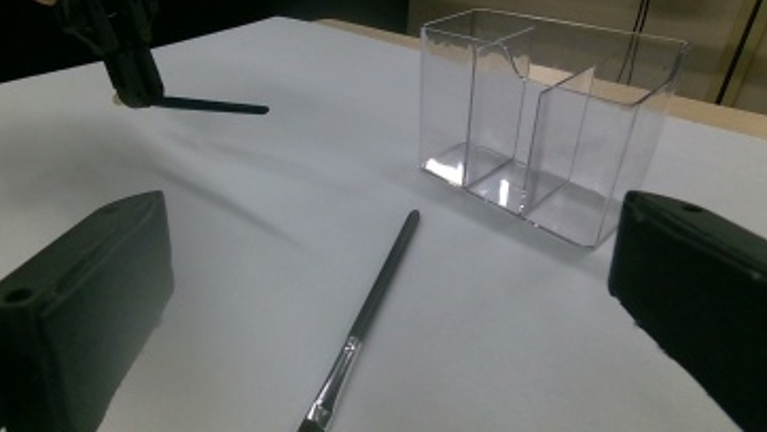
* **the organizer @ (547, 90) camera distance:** 0.223m.
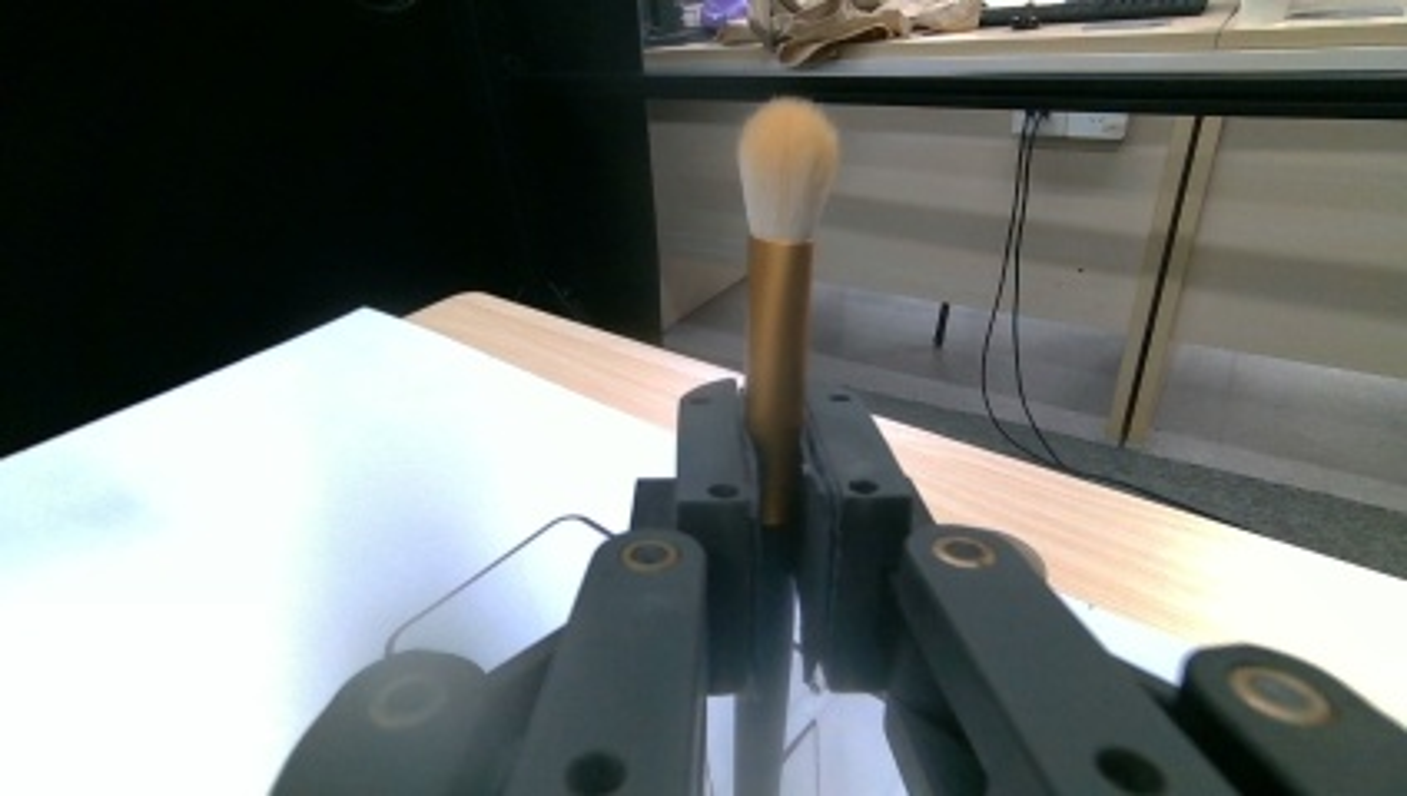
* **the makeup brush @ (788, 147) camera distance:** 0.080m.
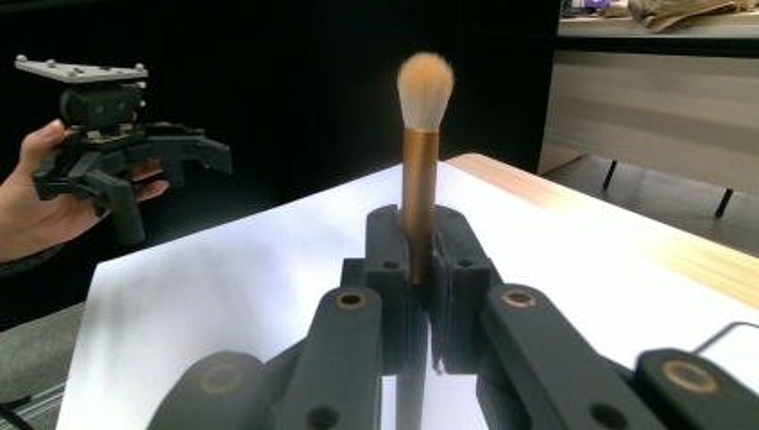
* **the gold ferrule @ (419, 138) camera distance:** 0.081m.
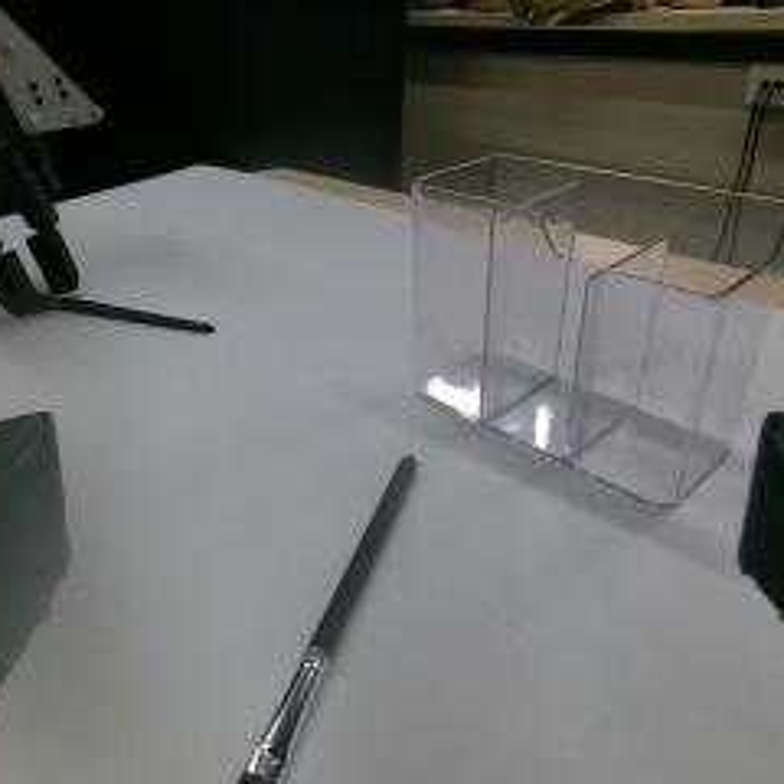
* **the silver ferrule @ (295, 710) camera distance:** 0.192m.
